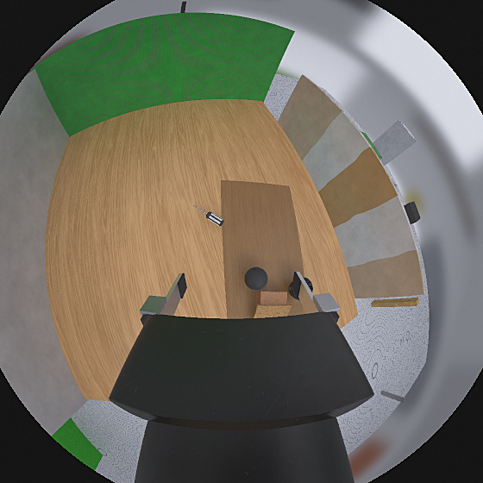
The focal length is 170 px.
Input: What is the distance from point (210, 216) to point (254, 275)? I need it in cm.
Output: about 18.4 centimetres
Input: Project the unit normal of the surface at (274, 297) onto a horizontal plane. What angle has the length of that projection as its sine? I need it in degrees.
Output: about 0 deg
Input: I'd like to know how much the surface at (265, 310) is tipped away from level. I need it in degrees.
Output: about 33 deg
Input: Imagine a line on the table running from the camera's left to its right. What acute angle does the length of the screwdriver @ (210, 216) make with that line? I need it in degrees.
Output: about 30 deg
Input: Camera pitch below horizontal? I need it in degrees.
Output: about 70 deg
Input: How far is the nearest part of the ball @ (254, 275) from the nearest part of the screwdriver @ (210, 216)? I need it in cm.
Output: about 13.2 centimetres
